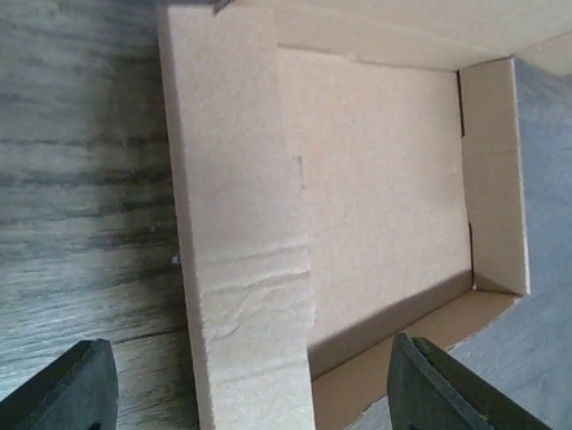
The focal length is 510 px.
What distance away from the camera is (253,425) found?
5.40 inches

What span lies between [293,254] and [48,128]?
73 millimetres

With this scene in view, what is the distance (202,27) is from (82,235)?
0.209 feet

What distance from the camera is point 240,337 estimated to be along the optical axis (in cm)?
13.5

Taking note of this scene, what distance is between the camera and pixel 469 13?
0.19 metres

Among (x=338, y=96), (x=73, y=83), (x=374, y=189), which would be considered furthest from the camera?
(x=374, y=189)

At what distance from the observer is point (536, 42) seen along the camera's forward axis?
25.3 cm

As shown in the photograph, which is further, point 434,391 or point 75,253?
point 75,253

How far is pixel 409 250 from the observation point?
0.848 feet

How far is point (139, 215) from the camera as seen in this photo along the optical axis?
147 mm

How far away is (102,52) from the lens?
137 millimetres

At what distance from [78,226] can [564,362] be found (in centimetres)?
43.8

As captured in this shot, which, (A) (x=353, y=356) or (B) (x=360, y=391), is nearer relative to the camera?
(B) (x=360, y=391)

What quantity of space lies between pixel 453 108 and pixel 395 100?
59 millimetres

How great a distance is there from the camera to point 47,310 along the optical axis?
0.13 meters

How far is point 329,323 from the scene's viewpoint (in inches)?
8.37

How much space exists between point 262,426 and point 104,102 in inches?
3.88

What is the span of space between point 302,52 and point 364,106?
0.150ft

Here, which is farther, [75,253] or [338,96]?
[338,96]

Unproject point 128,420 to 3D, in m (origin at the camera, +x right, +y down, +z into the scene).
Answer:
(-0.045, 0.059, 0.146)

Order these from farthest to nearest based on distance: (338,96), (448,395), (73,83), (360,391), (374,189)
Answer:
(374,189)
(338,96)
(360,391)
(73,83)
(448,395)

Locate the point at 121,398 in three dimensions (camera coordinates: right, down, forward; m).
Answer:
(-0.047, 0.052, 0.144)

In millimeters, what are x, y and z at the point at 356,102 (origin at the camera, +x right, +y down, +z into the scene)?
(31, -50, 226)
